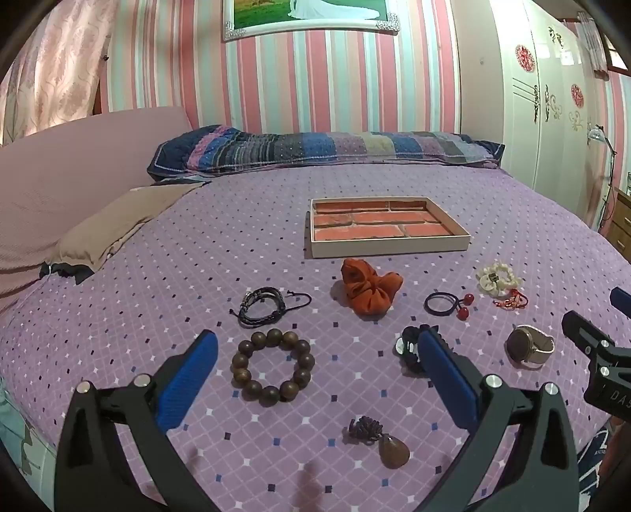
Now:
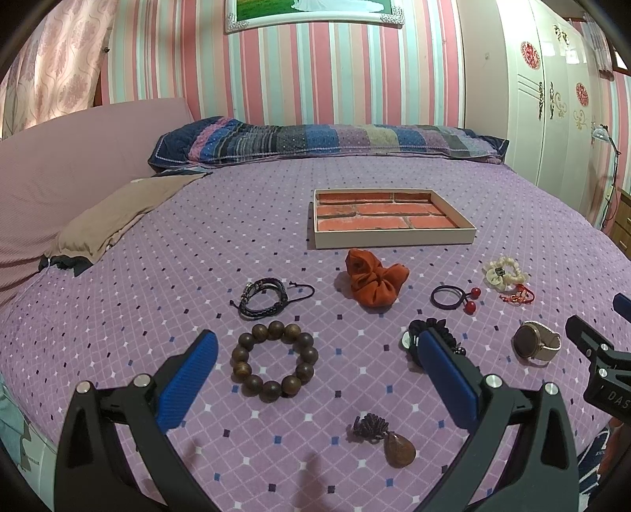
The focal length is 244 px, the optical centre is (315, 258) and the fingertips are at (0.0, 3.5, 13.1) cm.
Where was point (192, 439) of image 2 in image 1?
[194, 442]
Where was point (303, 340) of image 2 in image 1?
[301, 347]
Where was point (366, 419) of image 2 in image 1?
[361, 422]
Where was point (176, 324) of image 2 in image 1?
[178, 332]
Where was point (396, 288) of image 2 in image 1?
[390, 295]
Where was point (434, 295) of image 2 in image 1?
[427, 302]
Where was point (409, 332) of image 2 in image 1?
[403, 338]
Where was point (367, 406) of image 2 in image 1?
[362, 409]
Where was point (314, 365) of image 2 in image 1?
[311, 370]
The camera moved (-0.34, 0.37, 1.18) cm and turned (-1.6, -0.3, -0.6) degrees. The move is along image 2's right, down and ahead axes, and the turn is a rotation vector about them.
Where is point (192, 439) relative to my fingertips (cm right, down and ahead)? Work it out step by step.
Same point in image 1: (194, 442)
Lens distortion: too large to triangulate
Estimated depth ≈ 16.8 cm
Right of the camera ≈ -12.2 cm
Down from the camera ≈ 18.1 cm
From the fingertips = (right, down, depth) − fingertips = (-12.2, 18.1, 16.8) − (0.0, 3.5, 13.1) = (-12.2, 14.6, 3.7) cm
Between the fingers? no
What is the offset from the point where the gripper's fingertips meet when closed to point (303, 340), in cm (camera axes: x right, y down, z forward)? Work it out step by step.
Same point in image 1: (301, 347)
Lens distortion: small
With the camera's turn undone = (301, 347) rotated by (1.6, 0.3, 0.6) degrees = (302, 339)
Shift in x = 302 − 303 = -1 px, too small to triangulate
Estimated depth ≈ 25.2 cm
Right of the camera ≈ -1.3 cm
Down from the camera ≈ 8.9 cm
From the fingertips = (right, down, depth) − fingertips = (-1.3, 8.9, 25.2) − (0.0, 3.5, 13.1) = (-1.3, 5.4, 12.1) cm
Between the fingers? no
